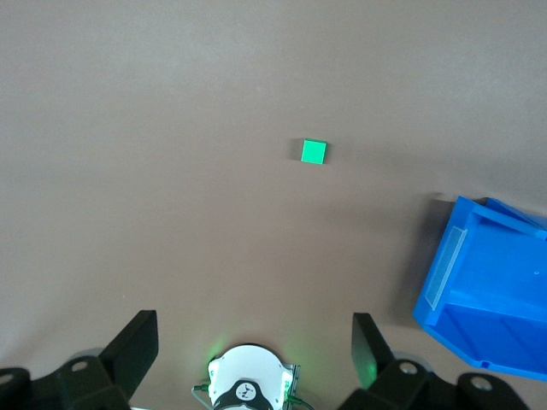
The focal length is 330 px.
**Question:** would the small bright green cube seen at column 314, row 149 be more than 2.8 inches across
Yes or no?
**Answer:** No.

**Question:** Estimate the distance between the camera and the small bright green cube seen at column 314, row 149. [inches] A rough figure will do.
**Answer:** 21 inches.

